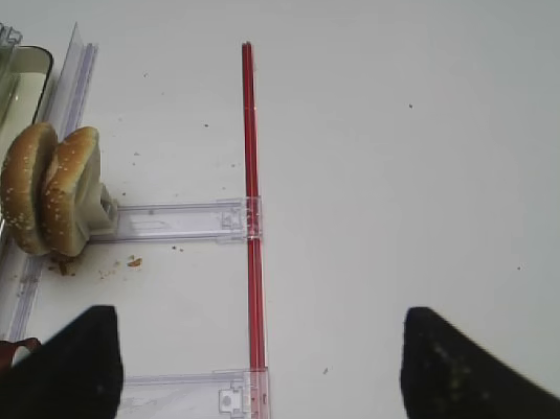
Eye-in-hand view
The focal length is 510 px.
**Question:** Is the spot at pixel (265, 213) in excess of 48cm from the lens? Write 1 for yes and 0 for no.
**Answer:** 0

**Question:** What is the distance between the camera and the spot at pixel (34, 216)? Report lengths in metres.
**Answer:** Approximately 0.284m.

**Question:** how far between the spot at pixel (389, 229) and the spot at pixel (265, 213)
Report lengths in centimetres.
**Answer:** I'd say 8.8cm.

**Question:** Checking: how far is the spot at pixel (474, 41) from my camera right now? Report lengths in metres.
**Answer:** Approximately 0.488m.

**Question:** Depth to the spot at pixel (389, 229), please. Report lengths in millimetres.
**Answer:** Its depth is about 362mm.

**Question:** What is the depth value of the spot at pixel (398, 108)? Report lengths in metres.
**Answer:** Approximately 0.434m.

